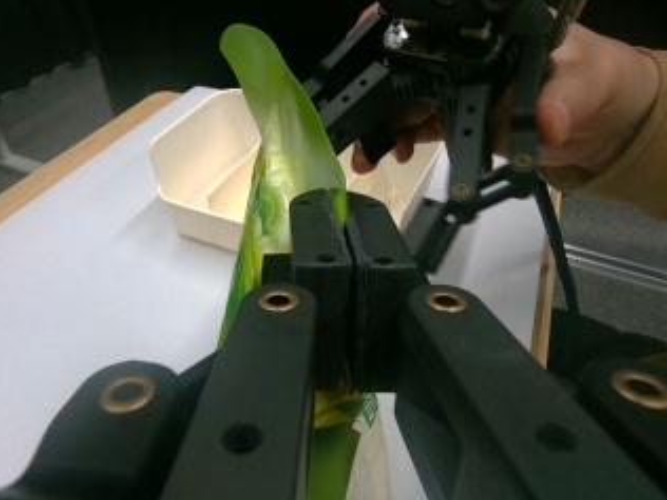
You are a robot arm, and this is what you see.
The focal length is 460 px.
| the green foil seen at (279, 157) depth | 0.130 meters |
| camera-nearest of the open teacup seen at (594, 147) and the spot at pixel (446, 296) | no open teacup in view |
